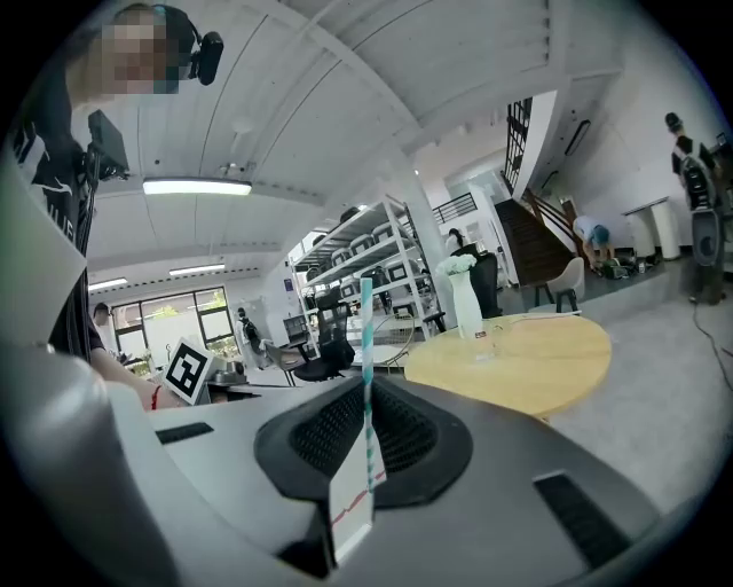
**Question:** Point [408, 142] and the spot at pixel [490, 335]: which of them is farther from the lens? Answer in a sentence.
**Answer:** For point [408, 142] versus the spot at pixel [490, 335], the deeper object is point [408, 142].

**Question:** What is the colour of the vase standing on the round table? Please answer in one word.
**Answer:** White

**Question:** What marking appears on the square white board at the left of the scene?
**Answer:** It bears a black-and-white square marker pattern resembling a simple code.

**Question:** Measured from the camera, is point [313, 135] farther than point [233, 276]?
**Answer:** No.

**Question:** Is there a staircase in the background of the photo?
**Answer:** Yes, there is.

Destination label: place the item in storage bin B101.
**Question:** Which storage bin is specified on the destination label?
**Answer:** The specified storage bin is B101.

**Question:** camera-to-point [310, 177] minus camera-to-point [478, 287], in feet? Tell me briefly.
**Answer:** The extra depth of point [310, 177] over point [478, 287] is 2.9 ft.

